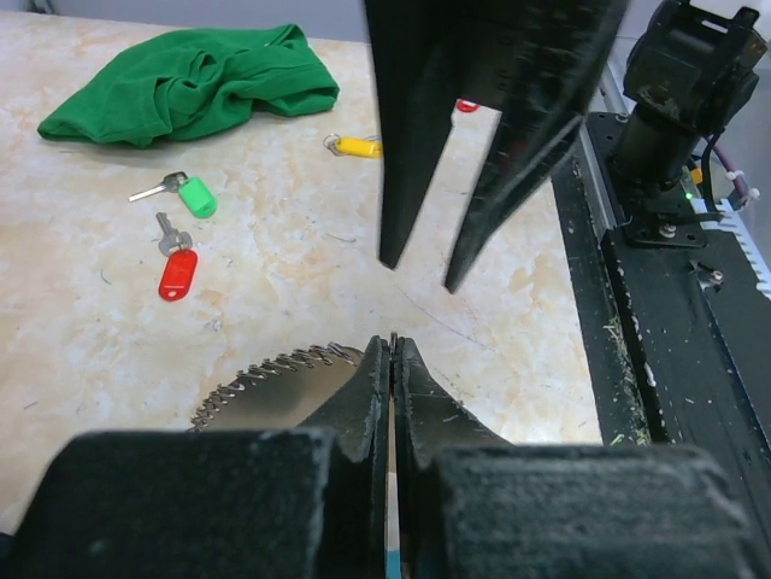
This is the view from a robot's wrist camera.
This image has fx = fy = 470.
**Question:** To place a caption next to the red-capped key @ x=181, y=265 outside the gap between the red-capped key @ x=181, y=265 and the gripper, should it sit to the left or right of the red-capped key @ x=181, y=265?
(A) left
(B) right
**Answer:** (A)

**Question:** Which vertical edge of the picture, right or left, is nearest to the red-capped key @ x=181, y=265?
(A) left
(B) right
**Answer:** (A)

**Question:** If the camera were rotated 180 degrees about its viewing axis, would the green-capped key @ x=196, y=196 appear to the right of the gripper?
(A) yes
(B) no
**Answer:** (A)

